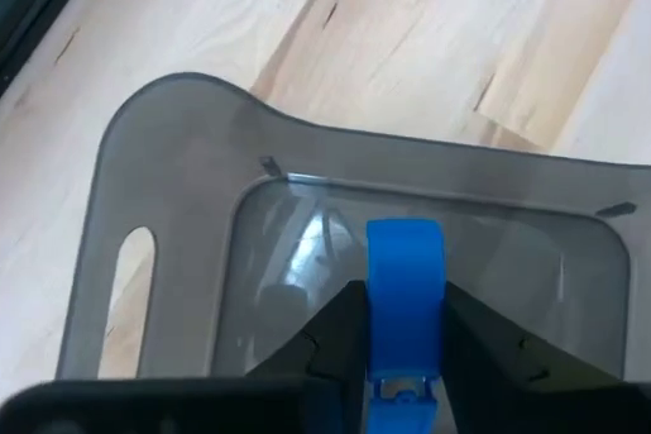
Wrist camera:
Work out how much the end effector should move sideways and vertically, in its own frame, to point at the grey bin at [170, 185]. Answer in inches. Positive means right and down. (-2.6, -1.1)
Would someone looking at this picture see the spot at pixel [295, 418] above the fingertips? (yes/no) no
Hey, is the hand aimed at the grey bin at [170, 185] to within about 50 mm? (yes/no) no
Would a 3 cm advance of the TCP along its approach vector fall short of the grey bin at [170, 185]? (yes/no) no
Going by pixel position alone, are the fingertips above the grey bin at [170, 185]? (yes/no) no
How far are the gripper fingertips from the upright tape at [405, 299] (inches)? 0.6
